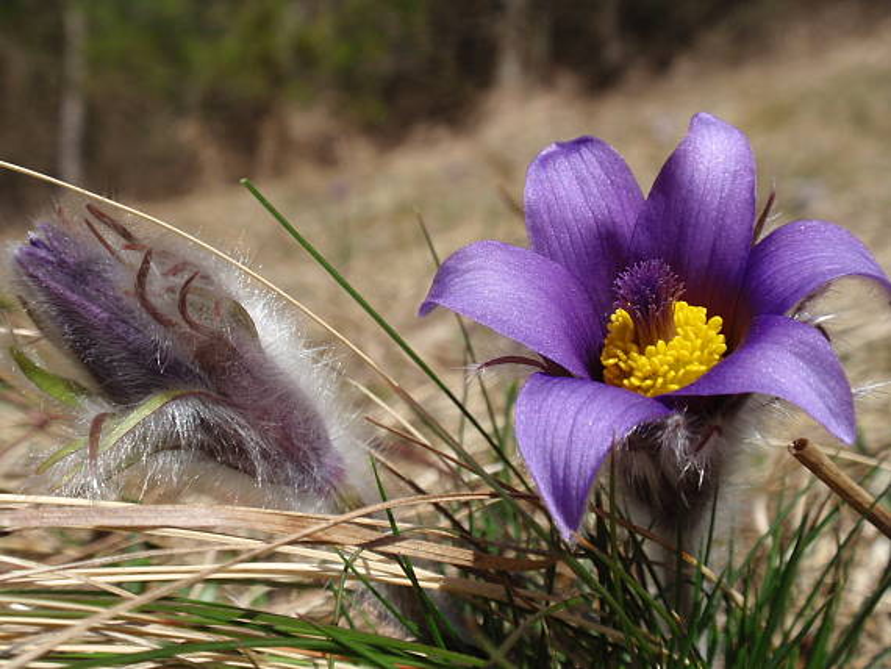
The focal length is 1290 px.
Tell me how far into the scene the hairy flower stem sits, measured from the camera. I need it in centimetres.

about 15.9 centimetres

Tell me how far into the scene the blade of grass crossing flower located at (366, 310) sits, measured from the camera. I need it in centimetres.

about 16.7 centimetres

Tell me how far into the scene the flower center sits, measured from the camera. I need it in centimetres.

about 16.6 centimetres

